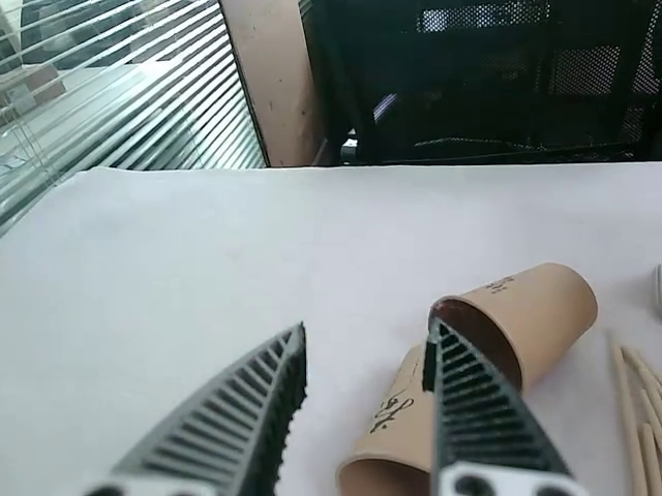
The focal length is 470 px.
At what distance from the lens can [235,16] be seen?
1018 mm

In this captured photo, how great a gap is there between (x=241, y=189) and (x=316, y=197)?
0.093 metres

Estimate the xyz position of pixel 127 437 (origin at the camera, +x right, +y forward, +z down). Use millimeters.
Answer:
(-135, 308, 125)

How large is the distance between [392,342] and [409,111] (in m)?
0.531

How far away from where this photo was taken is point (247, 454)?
8.6cm

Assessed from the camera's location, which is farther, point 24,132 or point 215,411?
point 24,132

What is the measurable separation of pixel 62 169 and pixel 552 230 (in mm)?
600

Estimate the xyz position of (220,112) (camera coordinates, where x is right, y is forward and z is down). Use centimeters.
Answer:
(-23.6, 99.1, -28.9)

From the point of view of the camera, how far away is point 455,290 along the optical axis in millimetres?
366

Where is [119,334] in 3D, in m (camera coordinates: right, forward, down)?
(-0.174, 0.383, 0.070)

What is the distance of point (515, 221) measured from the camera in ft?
1.380

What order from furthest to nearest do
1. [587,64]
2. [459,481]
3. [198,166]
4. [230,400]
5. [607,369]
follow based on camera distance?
[198,166] → [587,64] → [607,369] → [230,400] → [459,481]

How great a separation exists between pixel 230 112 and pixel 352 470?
0.922 meters

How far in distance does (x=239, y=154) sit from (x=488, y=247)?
0.785m

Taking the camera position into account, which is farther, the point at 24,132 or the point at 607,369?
the point at 24,132

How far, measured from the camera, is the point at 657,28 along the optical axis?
0.592m

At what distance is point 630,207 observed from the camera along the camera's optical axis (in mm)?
414

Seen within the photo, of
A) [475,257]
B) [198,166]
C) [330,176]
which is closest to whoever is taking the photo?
[475,257]

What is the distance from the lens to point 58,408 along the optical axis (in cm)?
33.5

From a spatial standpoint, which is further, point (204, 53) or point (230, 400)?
point (204, 53)

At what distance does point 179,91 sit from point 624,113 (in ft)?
2.398

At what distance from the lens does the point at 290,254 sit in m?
0.429

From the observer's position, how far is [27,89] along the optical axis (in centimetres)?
57.5
